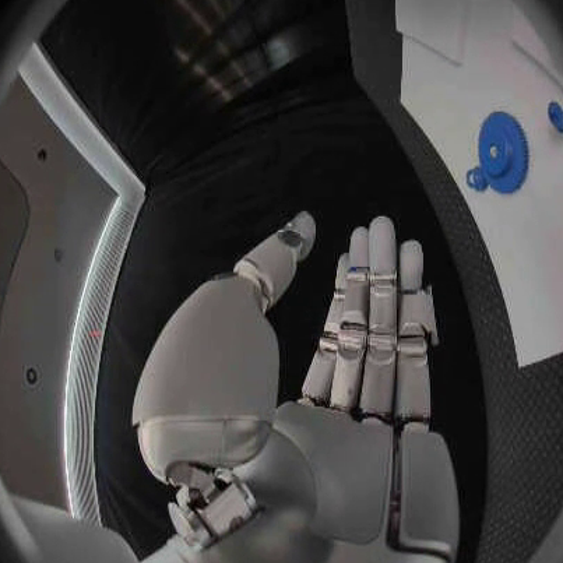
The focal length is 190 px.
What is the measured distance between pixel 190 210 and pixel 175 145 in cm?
57.8

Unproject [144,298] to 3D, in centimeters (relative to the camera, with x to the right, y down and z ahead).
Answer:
(-79.5, 6.7, 95.0)

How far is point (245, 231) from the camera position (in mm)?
790

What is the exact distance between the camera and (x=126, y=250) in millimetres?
1244

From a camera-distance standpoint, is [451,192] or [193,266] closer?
[451,192]

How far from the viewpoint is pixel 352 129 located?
773 mm

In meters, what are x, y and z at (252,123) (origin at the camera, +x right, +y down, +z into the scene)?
(-0.191, -0.794, 1.051)

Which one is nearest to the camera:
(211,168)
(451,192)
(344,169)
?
(451,192)

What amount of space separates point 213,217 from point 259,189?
256 mm

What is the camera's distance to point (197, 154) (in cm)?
119.0

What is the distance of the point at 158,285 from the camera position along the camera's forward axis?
92.2 cm

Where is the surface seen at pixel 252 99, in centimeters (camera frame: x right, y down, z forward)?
(-19.9, -93.4, 102.4)

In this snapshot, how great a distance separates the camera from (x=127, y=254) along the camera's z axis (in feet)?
3.968

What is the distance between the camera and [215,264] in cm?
79.6

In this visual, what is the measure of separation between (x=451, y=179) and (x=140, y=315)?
130.8cm

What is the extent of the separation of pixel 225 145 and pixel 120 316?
112.9cm

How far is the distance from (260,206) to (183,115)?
879 mm

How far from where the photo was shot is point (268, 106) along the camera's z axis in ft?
3.316

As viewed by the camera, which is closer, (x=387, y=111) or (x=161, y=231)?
(x=387, y=111)

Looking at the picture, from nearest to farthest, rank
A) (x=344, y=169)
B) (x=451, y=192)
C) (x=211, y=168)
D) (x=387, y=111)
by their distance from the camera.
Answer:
(x=451, y=192) < (x=387, y=111) < (x=344, y=169) < (x=211, y=168)

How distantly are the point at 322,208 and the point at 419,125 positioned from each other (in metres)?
0.472

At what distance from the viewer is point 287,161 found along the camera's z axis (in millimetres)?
836

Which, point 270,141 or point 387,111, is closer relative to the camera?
point 387,111
